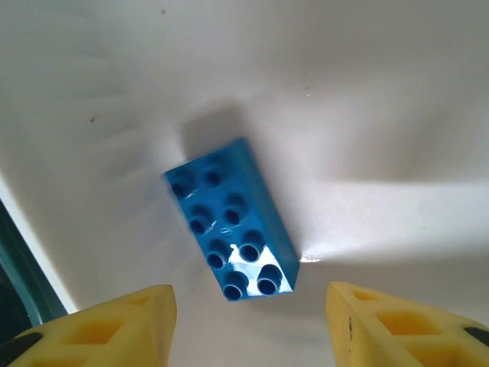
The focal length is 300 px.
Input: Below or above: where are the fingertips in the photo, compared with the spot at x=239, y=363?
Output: above
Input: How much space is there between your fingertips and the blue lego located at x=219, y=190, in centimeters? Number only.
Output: 4.0
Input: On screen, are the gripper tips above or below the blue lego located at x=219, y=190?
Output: below
